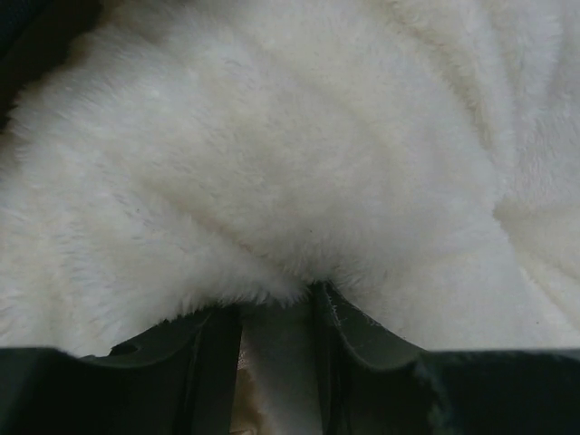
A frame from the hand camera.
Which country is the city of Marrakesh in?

Morocco

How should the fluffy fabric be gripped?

Pinch a fold of it gently so the soft pile isn't pulled or snagged.

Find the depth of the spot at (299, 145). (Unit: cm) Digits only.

11.9

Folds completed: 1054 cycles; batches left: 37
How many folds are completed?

1054 cycles

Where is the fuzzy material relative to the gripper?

It is in front of the dark gripper fingers, right up against their tips.

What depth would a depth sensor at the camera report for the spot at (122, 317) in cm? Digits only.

10.7

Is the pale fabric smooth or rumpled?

It is rumpled, with soft folds and creases.

